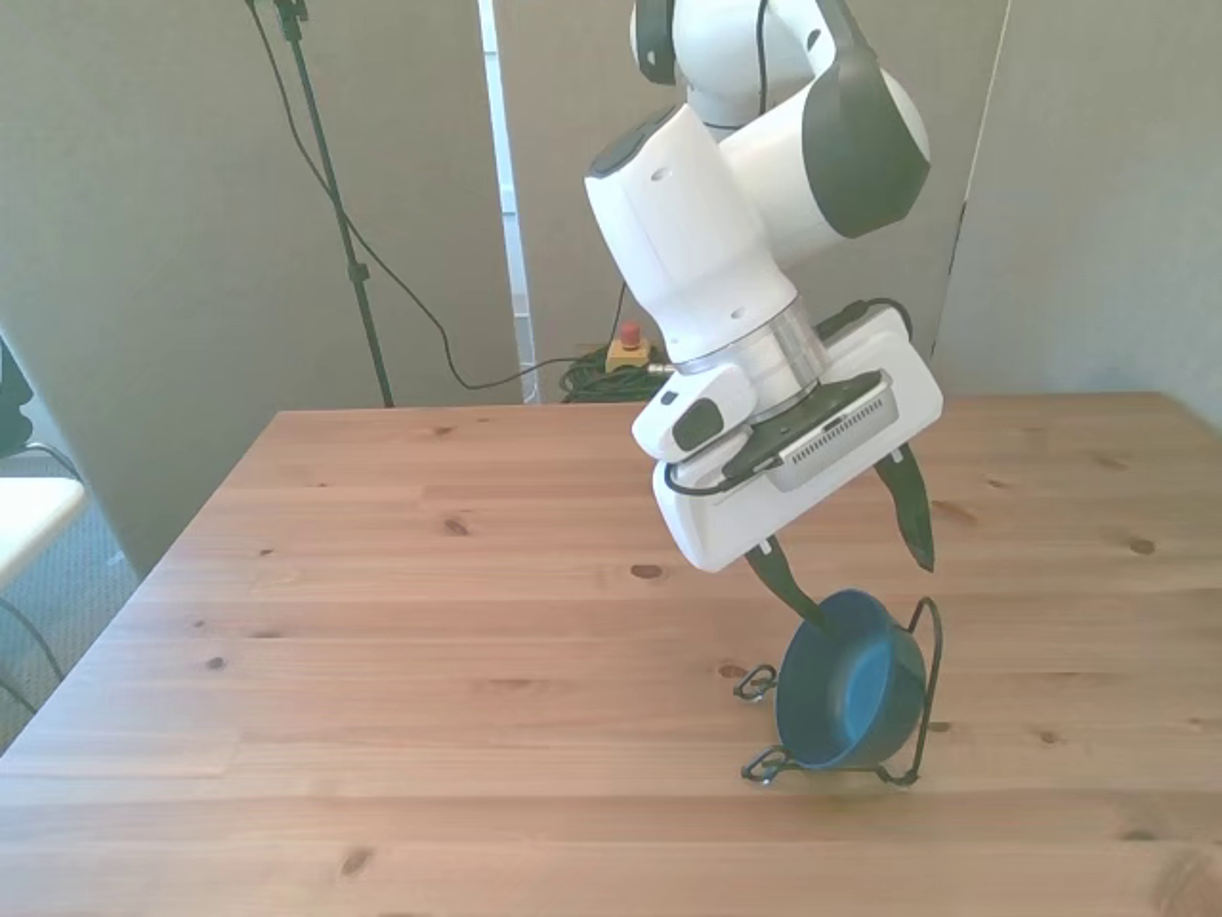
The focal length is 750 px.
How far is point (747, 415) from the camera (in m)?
0.438
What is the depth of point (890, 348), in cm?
47.4
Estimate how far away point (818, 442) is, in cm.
47.4
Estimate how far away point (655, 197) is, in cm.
40.6
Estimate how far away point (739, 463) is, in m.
0.467
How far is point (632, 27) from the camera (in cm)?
76.6
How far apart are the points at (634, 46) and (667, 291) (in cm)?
48.1
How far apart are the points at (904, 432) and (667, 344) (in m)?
0.166
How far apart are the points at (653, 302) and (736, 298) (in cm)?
4.8
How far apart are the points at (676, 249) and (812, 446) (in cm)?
15.3
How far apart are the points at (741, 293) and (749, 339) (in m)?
0.026
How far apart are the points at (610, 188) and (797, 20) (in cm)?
23.4
